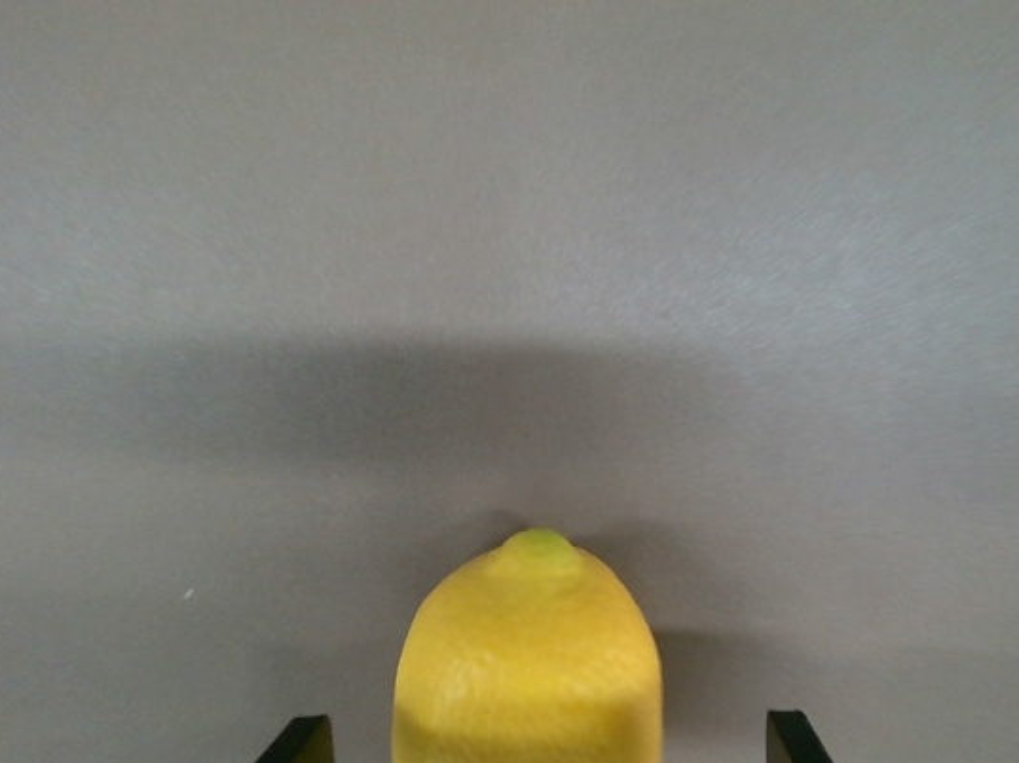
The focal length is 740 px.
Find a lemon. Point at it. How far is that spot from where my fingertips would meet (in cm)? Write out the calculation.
Where the fingertips would meet: pixel (550, 725), depth ≈ 16.4 cm
Lemon: pixel (528, 674), depth ≈ 13.8 cm
Forward = object depth − fingertip depth = 13.8 − 16.4 = -2.6 cm
Right of the fingertips ≈ -0.2 cm
Down from the fingertips ≈ -1.9 cm
Total distance = √(forward² + right² + down²) = √((-2.6)² + (-0.2)² + (-1.9)²) = 3.2 cm
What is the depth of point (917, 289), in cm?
17.3
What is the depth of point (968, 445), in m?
0.179
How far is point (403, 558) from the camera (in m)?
0.189
